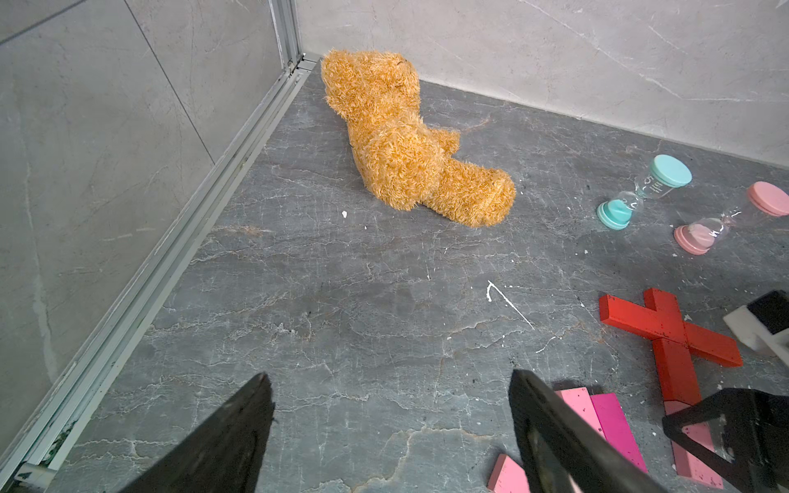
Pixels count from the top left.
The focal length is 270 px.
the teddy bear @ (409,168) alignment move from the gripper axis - right: 13mm / up: 35mm
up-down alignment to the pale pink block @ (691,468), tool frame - down: 198mm
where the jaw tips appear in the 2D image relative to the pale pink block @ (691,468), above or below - above
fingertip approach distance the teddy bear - 156mm
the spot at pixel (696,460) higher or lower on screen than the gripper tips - lower
